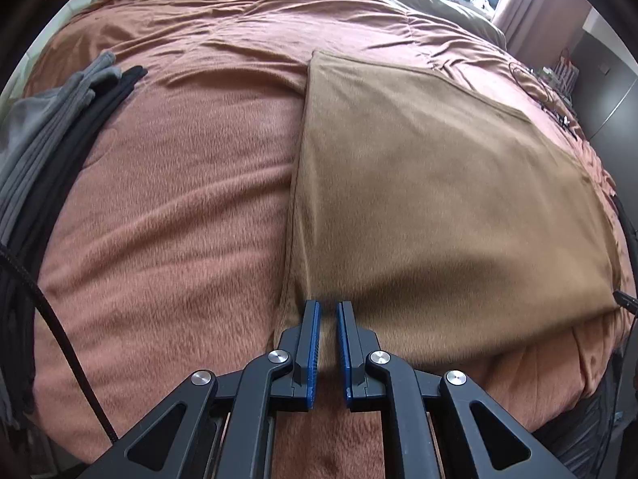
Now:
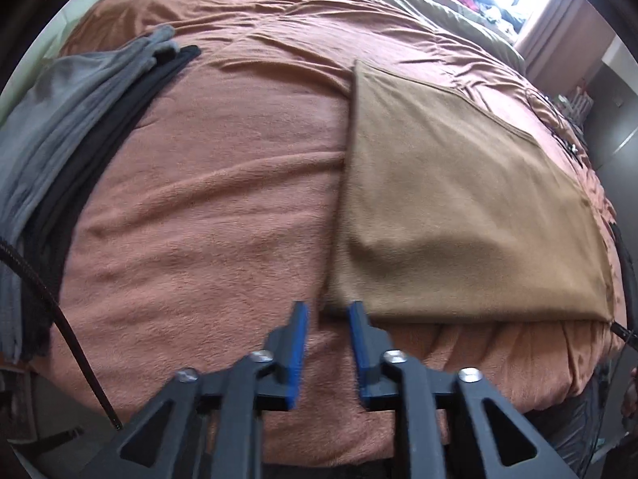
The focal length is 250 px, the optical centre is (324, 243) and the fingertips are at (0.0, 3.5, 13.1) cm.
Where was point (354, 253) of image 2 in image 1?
[300, 301]
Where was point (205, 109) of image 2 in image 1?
[145, 136]
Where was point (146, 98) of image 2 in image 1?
[88, 135]
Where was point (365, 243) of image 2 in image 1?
[318, 287]
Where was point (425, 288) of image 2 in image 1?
[395, 334]
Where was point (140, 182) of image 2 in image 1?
[84, 233]
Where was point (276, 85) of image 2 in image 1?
[221, 95]
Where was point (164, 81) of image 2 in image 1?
[106, 112]
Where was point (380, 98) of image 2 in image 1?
[339, 92]
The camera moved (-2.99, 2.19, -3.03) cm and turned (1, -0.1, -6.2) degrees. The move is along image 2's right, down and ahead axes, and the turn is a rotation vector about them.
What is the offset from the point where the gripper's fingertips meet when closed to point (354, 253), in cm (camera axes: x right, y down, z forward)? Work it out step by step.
In image 1: (300, 301)
Lens distortion: small
Corrected for the turn = (300, 301) rotated by (-1, 0.1, 6.2) degrees = (294, 303)
Shift in x = 294 - 354 = -60 px
Pixels from centre = 294 - 324 = -30 px
Depth = (focal length * move right - pixels from centre * move ahead) / shift = (250 * (-2.99) - (-30) * (-3.03)) / (-60) = (-747.5 - 90.9) / (-60) = -838.4 / (-60) = 14.0 cm
Right of the camera = (x - centre x) * depth / focal length = (354 - 324) * 14.0 / 250 = 1.7 cm
Down from the camera = (y - centre y) * depth / focal length = (253 - 243) * 14.0 / 250 = 0.6 cm
From the fingertips = (right, down, depth) - fingertips = (1.7, 0.6, 14.0) - (0.0, 3.5, 13.1) = (1.7, -2.9, 0.9) cm
Between the fingers? no
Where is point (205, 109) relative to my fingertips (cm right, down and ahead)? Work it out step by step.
In image 1: (145, 136)
Lens distortion: too large to triangulate
Depth ~ 18.8 cm
Right of the camera ~ -11.1 cm
Down from the camera ~ -12.5 cm
From the fingertips = (right, down, depth) - fingertips = (-11.1, -12.5, 18.8) - (0.0, 3.5, 13.1) = (-11.1, -16.0, 5.7) cm
Between the fingers? no
